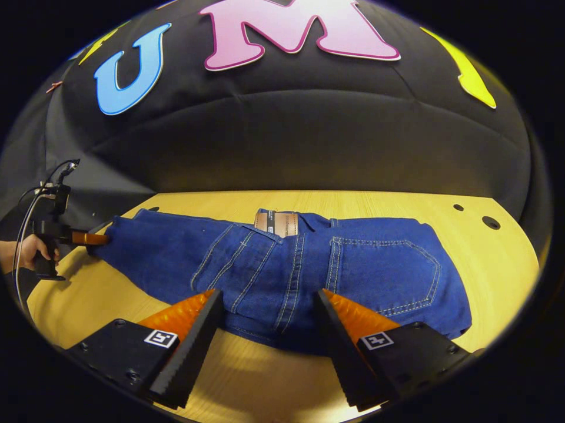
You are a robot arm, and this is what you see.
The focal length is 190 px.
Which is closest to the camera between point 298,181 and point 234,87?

Point 234,87.

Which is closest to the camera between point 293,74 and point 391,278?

Point 391,278.

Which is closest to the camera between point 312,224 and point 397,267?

Point 397,267.

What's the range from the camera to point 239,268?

Roughly 0.198 m.

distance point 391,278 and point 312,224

Roughly 0.141 m.

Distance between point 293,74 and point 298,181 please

Roughly 0.284 m.

